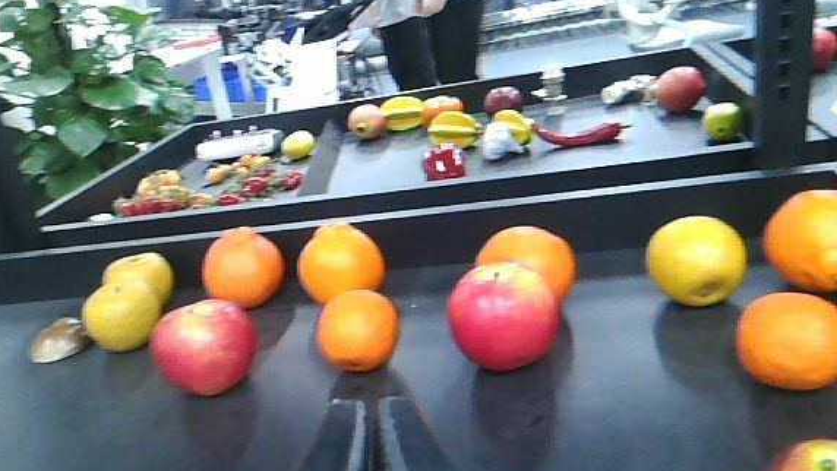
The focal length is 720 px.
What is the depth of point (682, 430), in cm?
53.2
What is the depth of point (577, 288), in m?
0.77
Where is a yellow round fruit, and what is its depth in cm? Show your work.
Position in the image: (695, 255)
Edge pixels: (664, 225), (731, 293)
Apparent size = √((731 − 664)² + (293 − 225)²) = 95 px
Actual size ≈ 8.4 cm
Depth = focal length × actual size ÷ apparent size = 720 × 8.4 ÷ 95 = 63.7 cm
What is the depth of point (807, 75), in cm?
76.7
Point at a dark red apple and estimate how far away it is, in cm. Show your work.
Position in the image: (679, 87)
Edge pixels: (680, 66), (680, 110)
Apparent size = 110 − 66 = 44 px
Actual size ≈ 7.6 cm
Depth = focal length × actual size ÷ apparent size = 720 × 7.6 ÷ 44 = 124.4 cm
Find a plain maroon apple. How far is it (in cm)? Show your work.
Position in the image: (204, 340)
Edge pixels: (156, 364), (255, 332)
Apparent size = √((255 − 156)² + (364 − 332)²) = 104 px
Actual size ≈ 9.6 cm
Depth = focal length × actual size ÷ apparent size = 720 × 9.6 ÷ 104 = 66.5 cm
